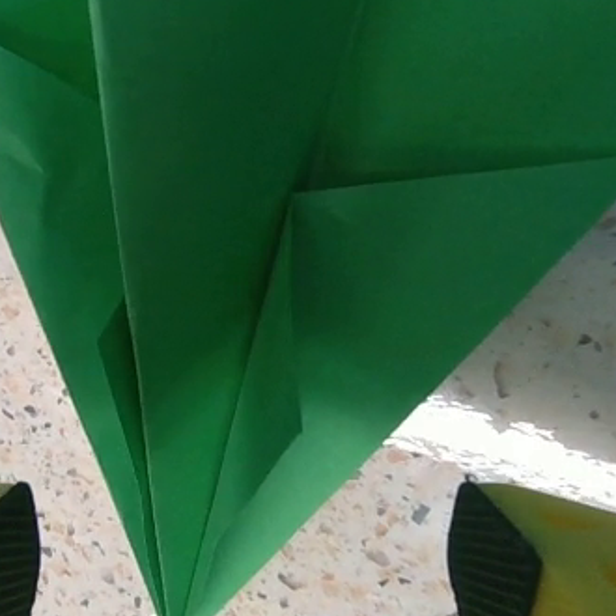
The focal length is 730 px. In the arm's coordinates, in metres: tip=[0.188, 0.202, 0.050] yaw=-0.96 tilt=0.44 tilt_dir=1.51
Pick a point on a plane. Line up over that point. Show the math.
Plane: at (267, 148)
Where the gripper would land: (308, 419)
Offset right in the picture ≈ -0.003 m
Offset up in the picture ≈ 0.045 m
Picture right, in the arm's axes = (cos(yaw), sin(yaw)) = (cos(-0.96), sin(-0.96)) = (0.574, -0.819)
Picture up, in the arm's axes = (-sin(yaw), cos(yaw)) = (0.819, 0.574)
Move = offset right · picture right + offset up · picture up = -0.003 · (0.574, -0.819) + 0.045 · (0.819, 0.574) = (0.035, 0.028) m
Target = tip + move = (0.188, 0.202) + (0.035, 0.028) = (0.223, 0.230) m
Length of the move = √(0.035² + 0.028²) = 0.045 m
Lined up already (within 0.02 m)? 0.045 ≥ 0.02, so no
